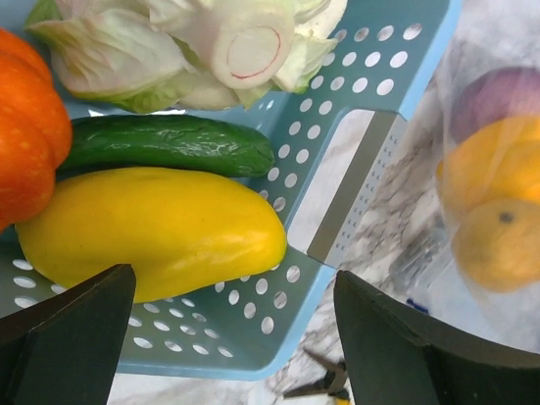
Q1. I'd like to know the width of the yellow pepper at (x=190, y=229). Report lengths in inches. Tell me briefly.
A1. 2.2 inches wide.

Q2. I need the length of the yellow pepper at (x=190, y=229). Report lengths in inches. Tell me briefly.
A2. About 4.4 inches, I think.

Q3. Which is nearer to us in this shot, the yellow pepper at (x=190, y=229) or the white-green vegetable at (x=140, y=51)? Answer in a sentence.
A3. The white-green vegetable is nearer the lens.

